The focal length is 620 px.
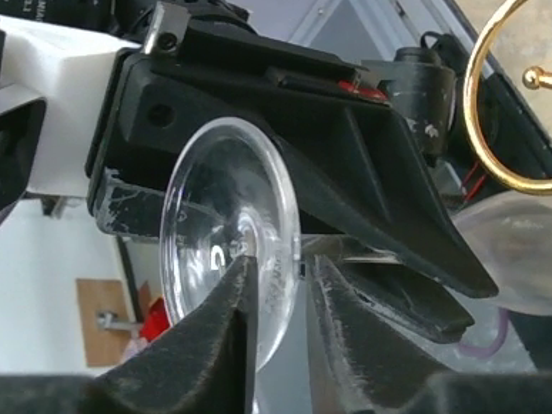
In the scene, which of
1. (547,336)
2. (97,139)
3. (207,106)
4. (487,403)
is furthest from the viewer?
(547,336)

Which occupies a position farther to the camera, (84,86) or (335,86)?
(335,86)

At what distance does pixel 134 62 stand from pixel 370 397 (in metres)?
0.138

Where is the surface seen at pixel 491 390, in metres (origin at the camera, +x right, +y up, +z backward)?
(0.012, -0.010, -0.034)

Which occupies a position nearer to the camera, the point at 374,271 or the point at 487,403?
the point at 487,403

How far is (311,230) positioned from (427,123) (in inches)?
11.48

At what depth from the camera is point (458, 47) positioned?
0.579 meters

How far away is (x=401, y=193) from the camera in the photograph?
21.0 cm

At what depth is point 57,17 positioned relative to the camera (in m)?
0.240

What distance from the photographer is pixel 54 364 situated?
2.656m

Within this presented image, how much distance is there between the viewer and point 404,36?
64.9cm

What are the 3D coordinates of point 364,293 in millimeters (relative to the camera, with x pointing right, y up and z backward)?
(28, -28, -198)

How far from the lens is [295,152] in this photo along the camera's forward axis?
0.188m

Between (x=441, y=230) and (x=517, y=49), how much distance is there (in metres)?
0.401

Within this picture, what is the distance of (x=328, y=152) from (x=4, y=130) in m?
0.101

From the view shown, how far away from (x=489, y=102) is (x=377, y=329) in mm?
500

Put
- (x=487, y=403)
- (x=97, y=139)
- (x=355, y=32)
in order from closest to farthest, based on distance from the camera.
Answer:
(x=487, y=403) → (x=97, y=139) → (x=355, y=32)

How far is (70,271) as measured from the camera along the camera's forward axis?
2963mm

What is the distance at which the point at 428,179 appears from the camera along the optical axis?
21.3 centimetres

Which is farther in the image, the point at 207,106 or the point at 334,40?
the point at 334,40

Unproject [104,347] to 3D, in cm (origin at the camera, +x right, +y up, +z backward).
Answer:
(-77.3, -63.6, -282.5)

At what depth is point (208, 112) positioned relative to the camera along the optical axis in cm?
18.2

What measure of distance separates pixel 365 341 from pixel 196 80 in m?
0.114
